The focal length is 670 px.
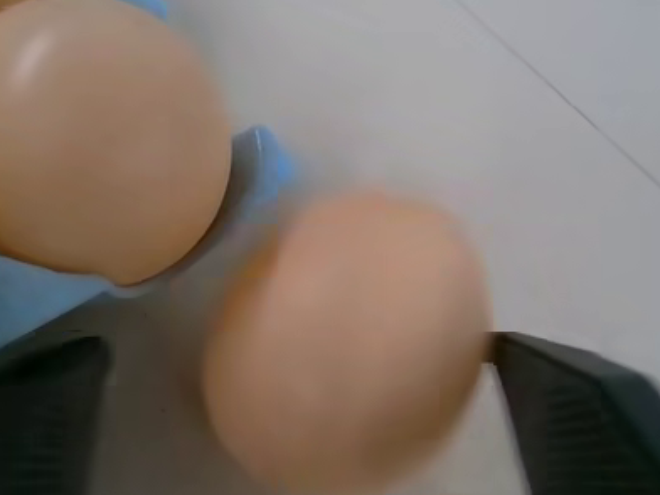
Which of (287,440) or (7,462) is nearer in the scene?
(7,462)

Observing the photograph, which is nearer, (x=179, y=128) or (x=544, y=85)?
(x=179, y=128)

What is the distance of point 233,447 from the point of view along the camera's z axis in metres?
0.091

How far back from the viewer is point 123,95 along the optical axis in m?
0.086

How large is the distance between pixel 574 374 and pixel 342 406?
0.028m

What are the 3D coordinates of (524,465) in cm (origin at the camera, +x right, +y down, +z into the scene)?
(2.6, 2.9, 8.9)

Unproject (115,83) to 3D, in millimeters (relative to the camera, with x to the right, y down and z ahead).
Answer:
(-28, -21, 85)

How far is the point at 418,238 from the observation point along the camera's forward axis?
0.097m

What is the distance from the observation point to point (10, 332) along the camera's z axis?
8.1 cm

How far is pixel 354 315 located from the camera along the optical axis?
0.284ft

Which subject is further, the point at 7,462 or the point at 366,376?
the point at 366,376

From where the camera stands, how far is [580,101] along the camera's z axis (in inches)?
7.75

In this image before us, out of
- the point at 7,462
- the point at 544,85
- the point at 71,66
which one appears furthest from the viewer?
the point at 544,85

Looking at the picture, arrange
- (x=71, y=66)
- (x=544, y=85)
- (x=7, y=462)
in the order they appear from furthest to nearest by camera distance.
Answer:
1. (x=544, y=85)
2. (x=71, y=66)
3. (x=7, y=462)

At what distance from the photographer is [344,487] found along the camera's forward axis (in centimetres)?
8.8

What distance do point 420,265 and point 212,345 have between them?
3.1cm

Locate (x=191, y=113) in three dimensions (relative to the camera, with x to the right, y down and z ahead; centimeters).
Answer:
(-2.0, -1.9, 9.4)

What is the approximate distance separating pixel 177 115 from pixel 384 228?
0.108 ft

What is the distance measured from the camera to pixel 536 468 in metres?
0.085

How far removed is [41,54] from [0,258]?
0.085 ft

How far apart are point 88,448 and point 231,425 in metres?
0.019

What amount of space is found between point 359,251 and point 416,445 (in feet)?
0.091

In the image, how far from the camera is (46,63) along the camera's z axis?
0.082 m
